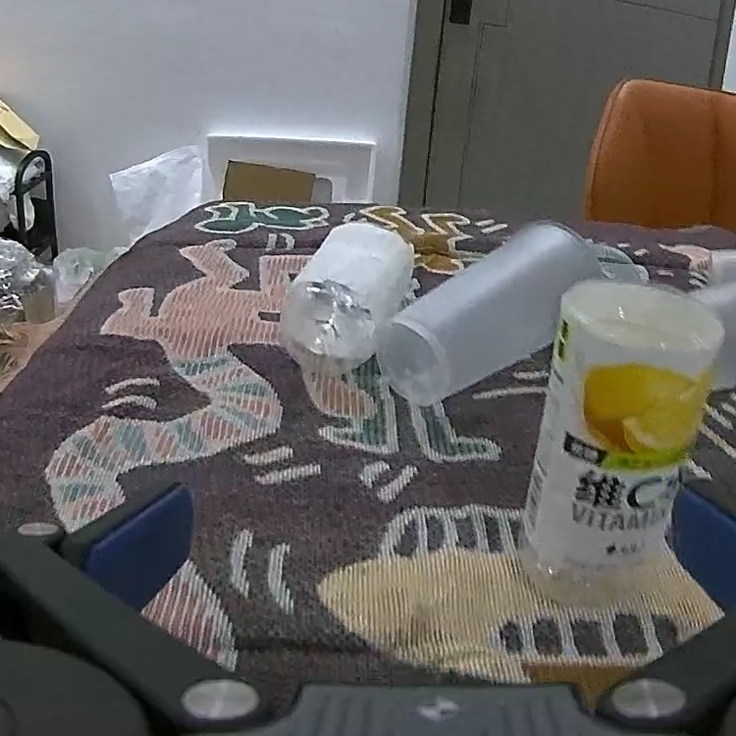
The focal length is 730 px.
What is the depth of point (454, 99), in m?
1.867
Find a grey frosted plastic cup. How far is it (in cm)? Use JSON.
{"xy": [494, 314], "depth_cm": 43.7}
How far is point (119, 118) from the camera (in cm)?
180.1
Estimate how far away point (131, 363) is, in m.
0.423
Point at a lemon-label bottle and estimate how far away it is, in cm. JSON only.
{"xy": [630, 349], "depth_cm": 24.0}
